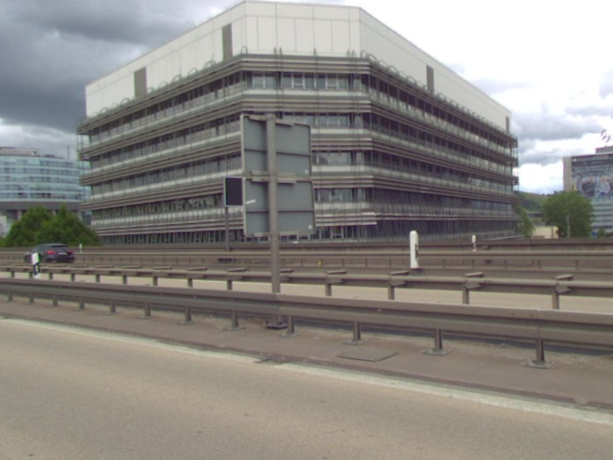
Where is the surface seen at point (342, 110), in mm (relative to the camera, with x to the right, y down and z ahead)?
(4278, -13414, 75404)

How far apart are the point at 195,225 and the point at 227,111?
14.0m

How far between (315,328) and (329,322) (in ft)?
0.79

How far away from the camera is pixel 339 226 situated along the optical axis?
7338 cm

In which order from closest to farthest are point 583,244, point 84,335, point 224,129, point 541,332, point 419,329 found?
point 541,332
point 419,329
point 84,335
point 583,244
point 224,129

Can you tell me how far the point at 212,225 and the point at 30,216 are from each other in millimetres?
20495

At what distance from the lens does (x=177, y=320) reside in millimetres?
11932

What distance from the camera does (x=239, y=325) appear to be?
10585 millimetres

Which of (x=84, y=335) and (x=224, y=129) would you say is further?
(x=224, y=129)

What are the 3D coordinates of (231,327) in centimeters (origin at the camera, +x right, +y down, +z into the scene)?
(-119, 153, 1057)

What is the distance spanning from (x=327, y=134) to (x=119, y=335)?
65213mm

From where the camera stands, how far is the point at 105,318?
13.2 metres

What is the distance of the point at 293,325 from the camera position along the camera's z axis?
31.8 ft

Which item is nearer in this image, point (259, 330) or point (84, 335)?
point (259, 330)

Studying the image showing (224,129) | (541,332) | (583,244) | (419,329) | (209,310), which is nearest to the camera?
(541,332)

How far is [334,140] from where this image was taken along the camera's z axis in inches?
2954

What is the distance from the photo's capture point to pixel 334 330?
31.9 feet

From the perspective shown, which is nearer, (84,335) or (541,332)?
(541,332)

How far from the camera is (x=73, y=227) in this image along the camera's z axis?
72078mm

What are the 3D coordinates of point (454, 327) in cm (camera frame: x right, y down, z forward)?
(167, 106, 719)

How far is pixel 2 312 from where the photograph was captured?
15.2 meters

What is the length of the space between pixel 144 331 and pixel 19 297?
8727 mm

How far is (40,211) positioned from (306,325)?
7529 centimetres
